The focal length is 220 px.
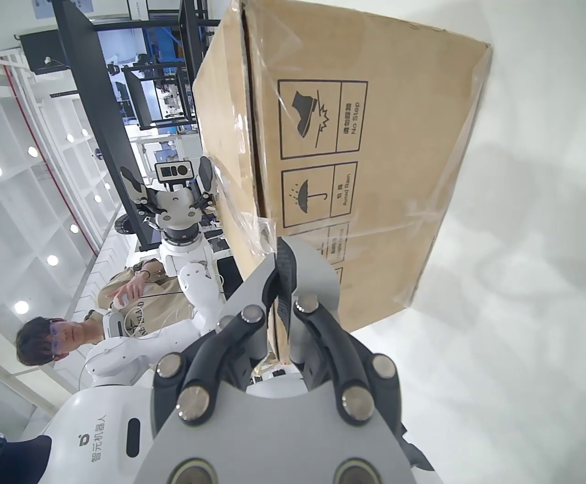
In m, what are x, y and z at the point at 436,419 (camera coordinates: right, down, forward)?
(0.186, 0.219, 0.257)

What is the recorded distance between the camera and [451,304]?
21.1 cm

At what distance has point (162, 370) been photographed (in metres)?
0.067

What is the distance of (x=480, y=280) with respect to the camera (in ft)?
0.588

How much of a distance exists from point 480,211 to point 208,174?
0.328 meters

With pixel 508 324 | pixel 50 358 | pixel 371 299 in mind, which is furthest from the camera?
pixel 50 358

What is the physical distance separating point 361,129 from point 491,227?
128 mm

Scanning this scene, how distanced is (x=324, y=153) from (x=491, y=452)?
1.067ft

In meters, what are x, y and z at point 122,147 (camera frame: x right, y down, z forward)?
(-0.618, -0.352, 0.811)

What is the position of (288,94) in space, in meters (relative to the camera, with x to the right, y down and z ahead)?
(0.001, -0.076, 0.112)

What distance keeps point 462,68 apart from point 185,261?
1.601ft

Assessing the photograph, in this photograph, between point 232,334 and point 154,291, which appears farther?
point 154,291

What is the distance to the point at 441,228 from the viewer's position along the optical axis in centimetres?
20.2

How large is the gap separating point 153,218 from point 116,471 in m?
0.416

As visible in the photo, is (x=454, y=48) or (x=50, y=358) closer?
(x=454, y=48)

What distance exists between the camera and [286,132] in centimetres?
12.1

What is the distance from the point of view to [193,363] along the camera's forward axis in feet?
0.220

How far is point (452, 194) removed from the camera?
0.615 ft

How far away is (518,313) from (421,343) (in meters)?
0.123

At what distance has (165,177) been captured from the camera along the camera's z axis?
1.324 feet

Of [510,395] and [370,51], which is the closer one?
[370,51]

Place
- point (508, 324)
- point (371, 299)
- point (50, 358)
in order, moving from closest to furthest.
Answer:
point (508, 324), point (371, 299), point (50, 358)

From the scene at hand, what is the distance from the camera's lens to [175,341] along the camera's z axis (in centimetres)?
61.1
